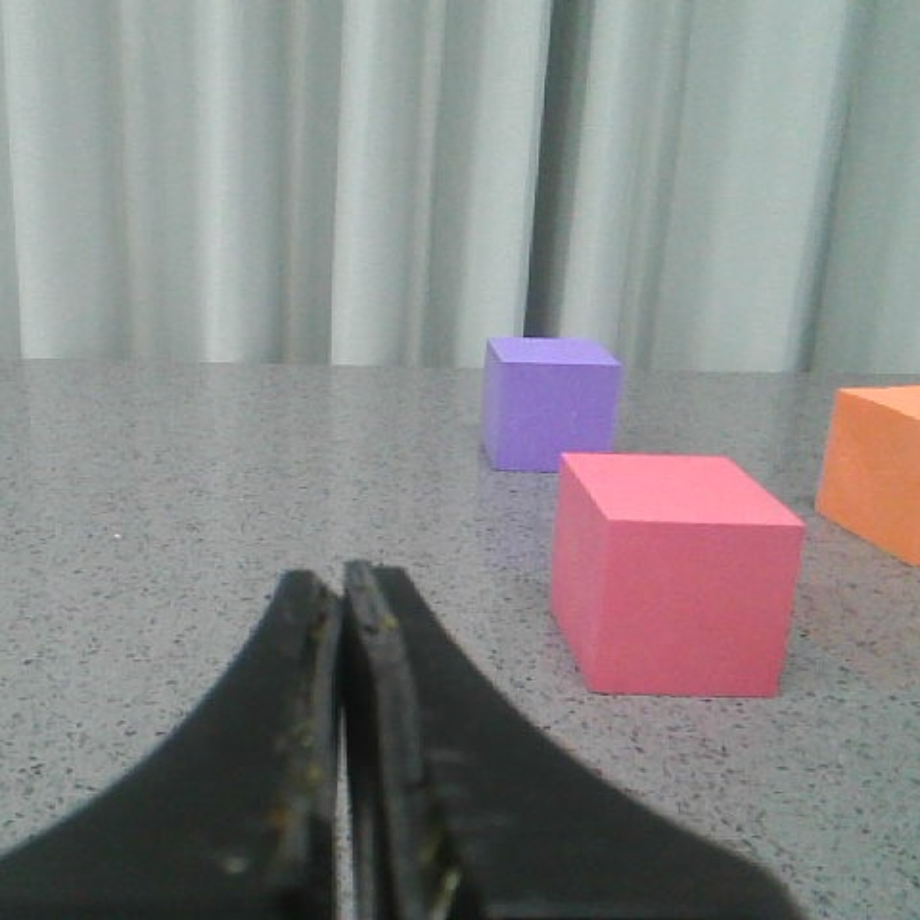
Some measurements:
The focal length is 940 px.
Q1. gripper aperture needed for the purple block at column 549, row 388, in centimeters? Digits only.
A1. 6.8

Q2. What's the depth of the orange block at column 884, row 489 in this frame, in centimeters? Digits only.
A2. 41.1

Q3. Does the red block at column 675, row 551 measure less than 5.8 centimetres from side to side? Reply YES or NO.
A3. NO

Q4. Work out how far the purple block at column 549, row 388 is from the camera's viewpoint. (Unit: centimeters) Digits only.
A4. 47.9

